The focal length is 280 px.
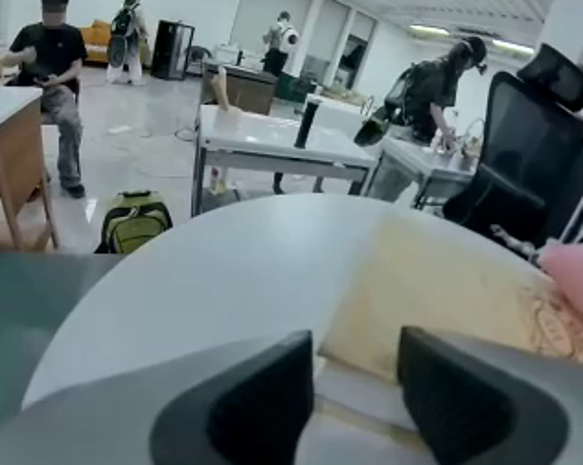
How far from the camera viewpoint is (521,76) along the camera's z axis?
71.1 centimetres

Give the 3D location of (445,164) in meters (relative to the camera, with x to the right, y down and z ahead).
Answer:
(0.874, -0.379, 1.378)

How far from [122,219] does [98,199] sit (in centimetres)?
82.9

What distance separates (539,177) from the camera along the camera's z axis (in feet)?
2.62

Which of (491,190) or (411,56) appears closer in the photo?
(491,190)

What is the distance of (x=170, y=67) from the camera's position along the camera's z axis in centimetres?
457.4

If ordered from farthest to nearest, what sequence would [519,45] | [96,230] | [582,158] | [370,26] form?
[370,26] → [519,45] → [96,230] → [582,158]

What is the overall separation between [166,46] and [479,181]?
562.4cm

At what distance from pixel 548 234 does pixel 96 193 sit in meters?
2.59

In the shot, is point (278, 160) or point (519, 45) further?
point (519, 45)

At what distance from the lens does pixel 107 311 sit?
163mm

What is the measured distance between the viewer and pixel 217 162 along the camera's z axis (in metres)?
0.93

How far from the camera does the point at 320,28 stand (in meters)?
4.31

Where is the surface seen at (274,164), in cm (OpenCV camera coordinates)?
(-6.5, -24.8, 100.6)

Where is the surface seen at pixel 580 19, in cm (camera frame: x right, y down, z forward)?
(177.3, -133.1, 82.0)

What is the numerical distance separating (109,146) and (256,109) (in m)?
1.62

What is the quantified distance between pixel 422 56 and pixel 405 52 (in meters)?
0.35

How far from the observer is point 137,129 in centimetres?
270.7

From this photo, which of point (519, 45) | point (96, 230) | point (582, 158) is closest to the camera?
point (582, 158)

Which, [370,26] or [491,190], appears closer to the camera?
[491,190]

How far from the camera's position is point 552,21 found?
97.2cm

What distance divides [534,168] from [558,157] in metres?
0.12

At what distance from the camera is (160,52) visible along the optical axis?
4441 millimetres
